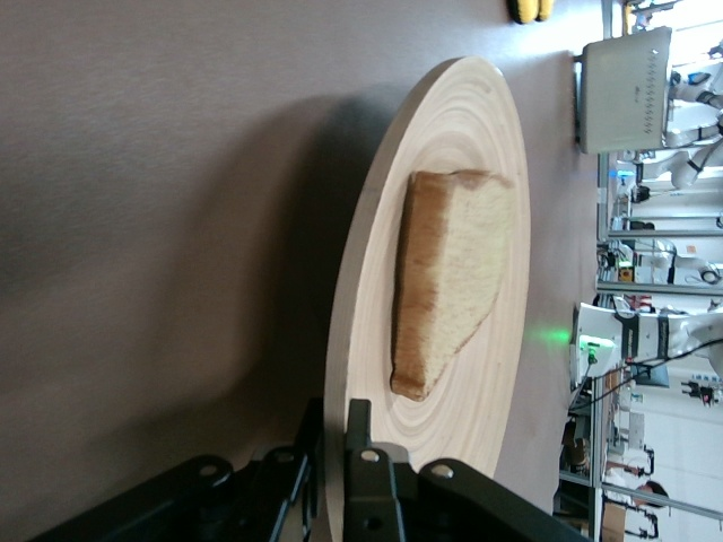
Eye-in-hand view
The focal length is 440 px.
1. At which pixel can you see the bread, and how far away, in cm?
(446, 272), 20.7 cm
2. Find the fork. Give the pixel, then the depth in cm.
Not in frame
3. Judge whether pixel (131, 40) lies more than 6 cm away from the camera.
Yes
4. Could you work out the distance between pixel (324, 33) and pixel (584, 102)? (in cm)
99.1
